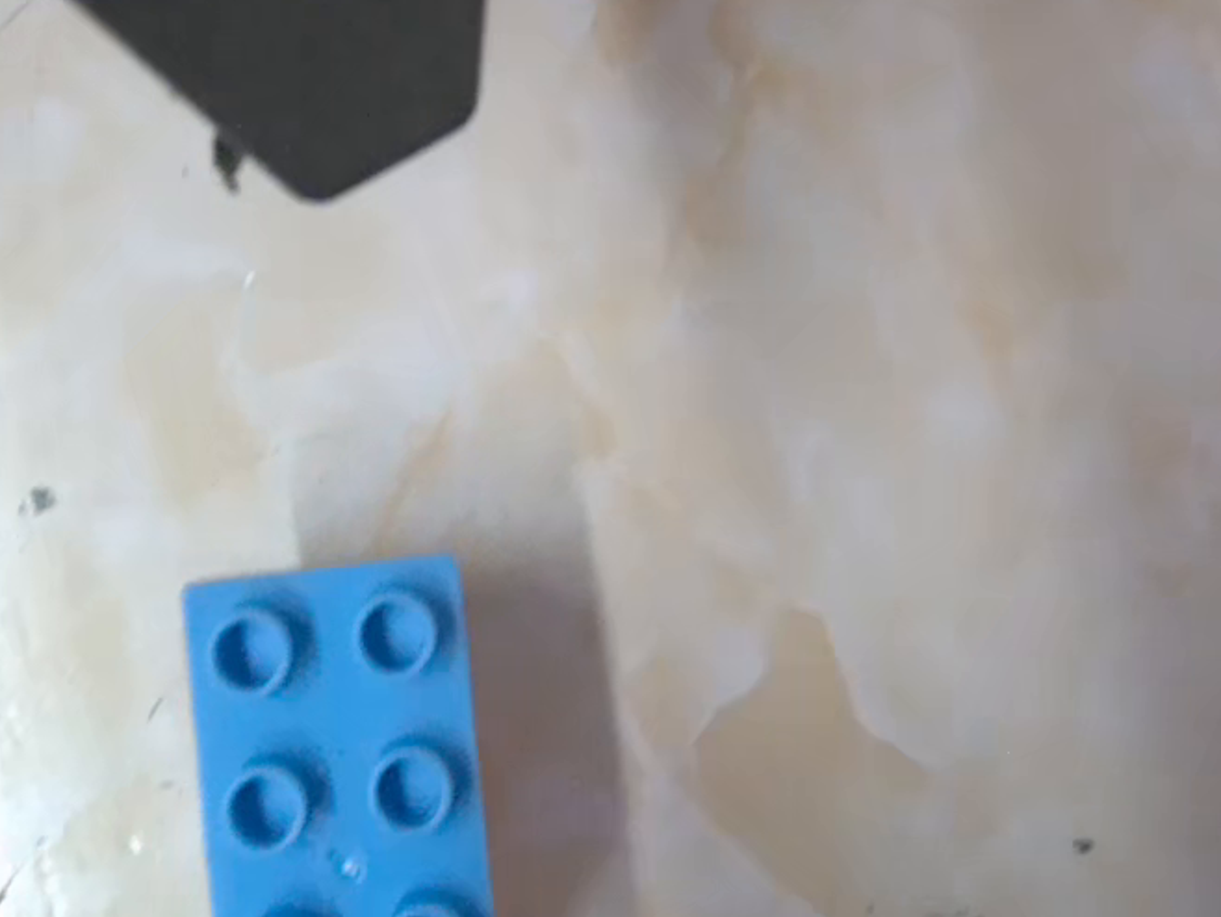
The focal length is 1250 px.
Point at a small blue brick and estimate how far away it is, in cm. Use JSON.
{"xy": [334, 682], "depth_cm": 14.1}
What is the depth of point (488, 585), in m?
0.181
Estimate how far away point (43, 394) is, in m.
0.180
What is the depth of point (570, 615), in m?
0.182
